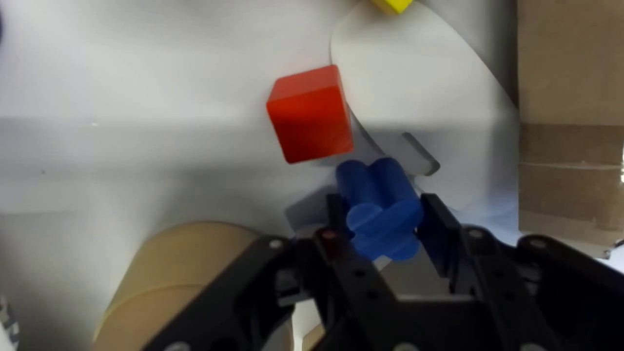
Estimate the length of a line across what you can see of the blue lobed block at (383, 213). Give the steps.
Real size ≈ 4.9 cm
Edges: (373, 162), (392, 260)
Size in the image = √((392 − 373)² + (260 − 162)²) = 100 px
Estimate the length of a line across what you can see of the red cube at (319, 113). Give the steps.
Real size ≈ 2.9 cm
Edges: (272, 124), (346, 107)
Size in the image = √((346 − 272)² + (124 − 107)²) = 76 px
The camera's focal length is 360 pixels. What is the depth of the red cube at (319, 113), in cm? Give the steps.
Depth = focal length × real size / size in the image = 360 × 2.9 / 76 = 13.7 cm
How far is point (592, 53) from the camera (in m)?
0.133
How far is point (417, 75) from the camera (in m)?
0.165
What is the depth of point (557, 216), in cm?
17.1
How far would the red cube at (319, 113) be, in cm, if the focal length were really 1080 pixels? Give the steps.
Depth = focal length × real size / size in the image = 1080 × 2.9 / 76 = 41.2 cm
